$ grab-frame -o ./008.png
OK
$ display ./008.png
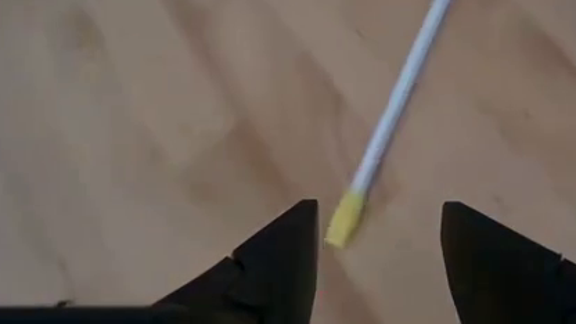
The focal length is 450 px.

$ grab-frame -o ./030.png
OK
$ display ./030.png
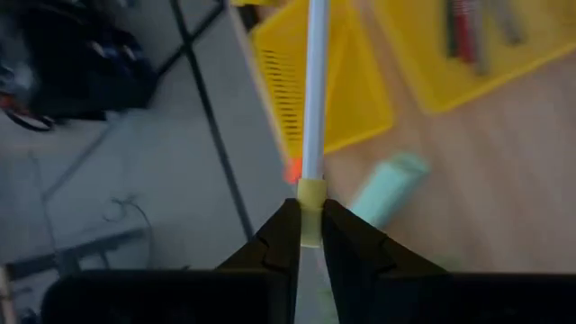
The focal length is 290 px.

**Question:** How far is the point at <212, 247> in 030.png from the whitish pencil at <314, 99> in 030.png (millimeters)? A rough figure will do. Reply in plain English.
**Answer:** Straight-line distance, the point at <212, 247> in 030.png to the whitish pencil at <314, 99> in 030.png: 1839 mm.

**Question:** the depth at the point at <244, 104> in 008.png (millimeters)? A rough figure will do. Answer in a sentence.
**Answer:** The range from the camera to the point at <244, 104> in 008.png is 242 mm.

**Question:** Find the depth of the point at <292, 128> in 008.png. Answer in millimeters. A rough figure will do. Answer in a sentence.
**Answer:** The distance between the camera and the point at <292, 128> in 008.png comes out to 230 mm.

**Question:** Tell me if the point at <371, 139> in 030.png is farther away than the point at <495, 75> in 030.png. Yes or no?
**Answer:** yes

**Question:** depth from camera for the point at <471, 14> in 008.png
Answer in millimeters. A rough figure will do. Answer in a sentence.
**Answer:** Measured from the camera, the point at <471, 14> in 008.png is 211 mm away.

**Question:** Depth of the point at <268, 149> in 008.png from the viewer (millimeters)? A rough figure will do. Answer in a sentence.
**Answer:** The point at <268, 149> in 008.png is at a depth of 232 mm.

